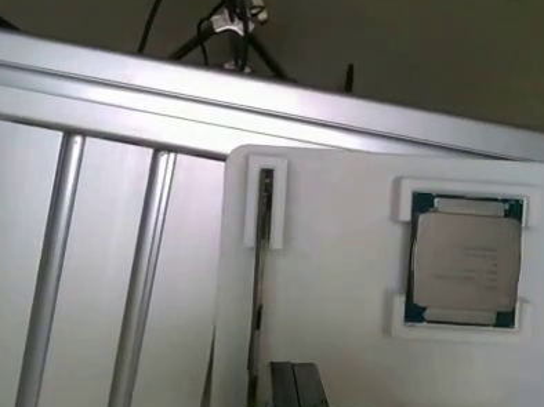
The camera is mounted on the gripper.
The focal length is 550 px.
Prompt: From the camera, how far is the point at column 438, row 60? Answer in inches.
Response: About 43.1 inches.

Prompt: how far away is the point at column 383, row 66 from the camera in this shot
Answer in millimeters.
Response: Somewhere near 1086 millimeters.

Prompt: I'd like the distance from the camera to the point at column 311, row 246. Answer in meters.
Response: Around 0.229 meters.

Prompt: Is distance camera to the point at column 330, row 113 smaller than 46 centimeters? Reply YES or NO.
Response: YES

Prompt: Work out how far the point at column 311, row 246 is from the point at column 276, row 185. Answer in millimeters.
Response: It comes to 37 millimeters.

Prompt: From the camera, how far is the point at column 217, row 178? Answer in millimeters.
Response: 233 millimeters from the camera.

